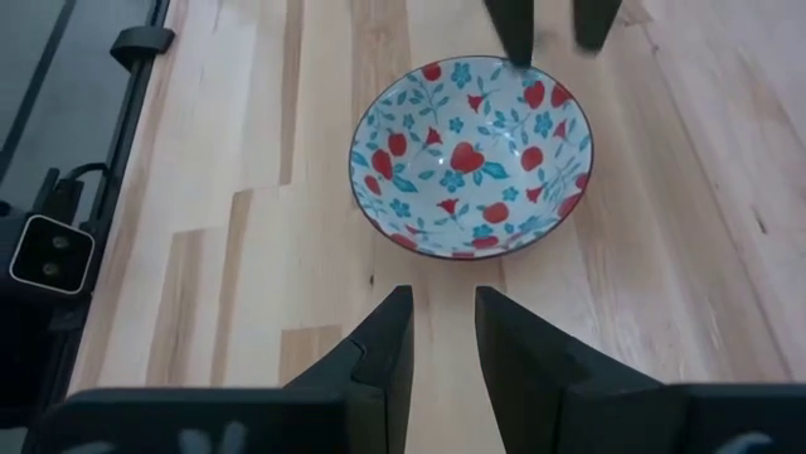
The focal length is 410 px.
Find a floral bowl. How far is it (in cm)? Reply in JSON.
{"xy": [471, 153], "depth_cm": 25.2}
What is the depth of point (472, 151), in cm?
25.2
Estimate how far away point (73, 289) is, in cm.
26.4
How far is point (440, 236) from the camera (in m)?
0.231
